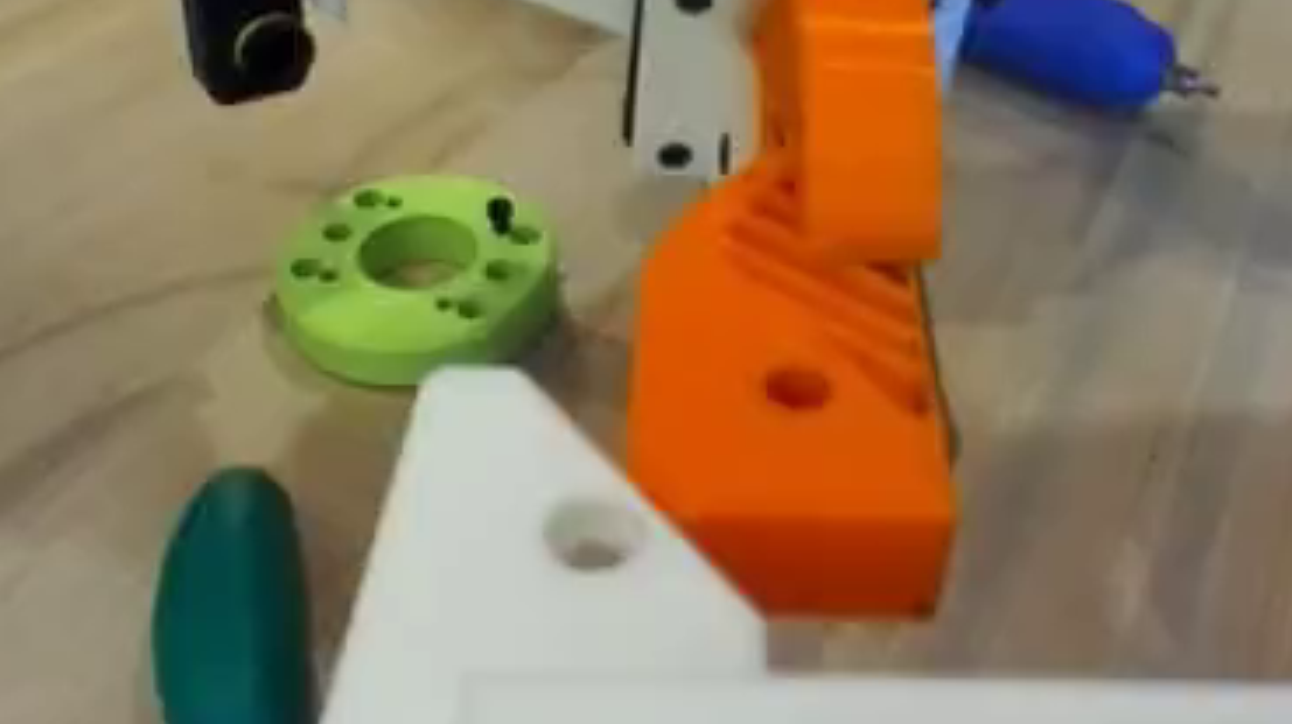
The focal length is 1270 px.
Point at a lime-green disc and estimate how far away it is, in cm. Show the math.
Position in the image: (421, 257)
Opposite edges: (283, 309), (556, 245)
Size in pixels = √((556 - 283)² + (309 - 245)²) = 280 px
Physical size ≈ 8.6 cm
Distance = focal length × physical size / size in pixels = 1270 × 8.6 / 280 = 39.0 cm
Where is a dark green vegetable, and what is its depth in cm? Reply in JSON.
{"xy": [232, 676], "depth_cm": 28.2}
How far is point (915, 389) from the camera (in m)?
0.155
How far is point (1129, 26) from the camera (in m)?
0.520
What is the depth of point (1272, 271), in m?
0.464
